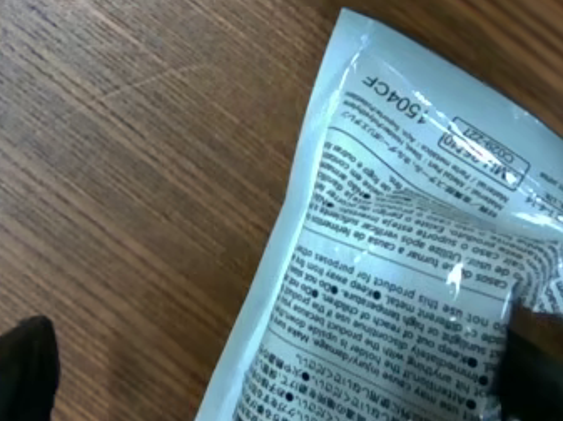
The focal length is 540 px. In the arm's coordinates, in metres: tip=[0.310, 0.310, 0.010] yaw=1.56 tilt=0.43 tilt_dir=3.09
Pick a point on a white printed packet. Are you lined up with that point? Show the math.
White printed packet: at (453, 219)
Going straight down, the gripper lands at: (262, 342)
Error right in the image ≈ 0.033 m
Error up in the image ≈ 0.022 m
Image right, in the arm's axes = (cos(yaw), sin(yaw)) = (cos(1.56), sin(1.56)) = (0.011, 1.000)
Image up, in the arm's axes = (-sin(yaw), cos(yaw)) = (-1.000, 0.011)
Move = error right × image right + error up × image up = 0.033 × (0.011, 1.000) + 0.022 × (-1.000, 0.011) = (-0.022, 0.033) m
Target = tip + move = (0.310, 0.310) + (-0.022, 0.033) = (0.288, 0.343) m
Distance to move = √((-0.022)² + 0.033²) = 0.040 m
Lined up (within 0.02 m)? 0.040 ≥ 0.02, so no
